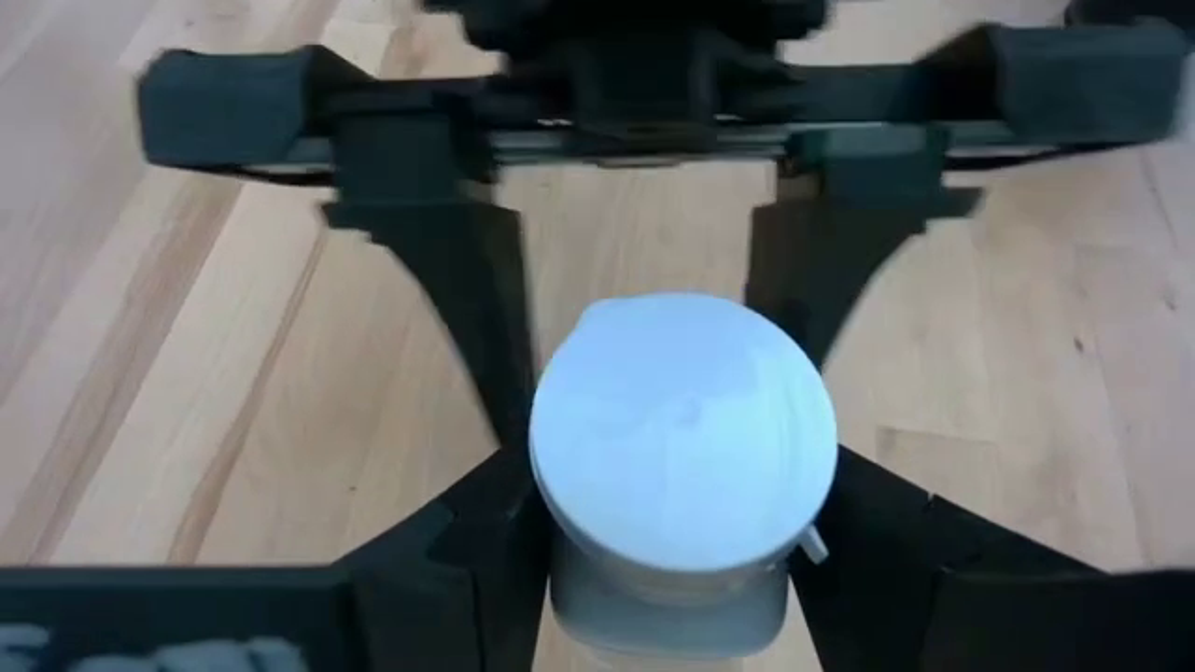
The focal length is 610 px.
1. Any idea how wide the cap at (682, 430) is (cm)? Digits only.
3.8
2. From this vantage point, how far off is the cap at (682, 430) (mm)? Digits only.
76
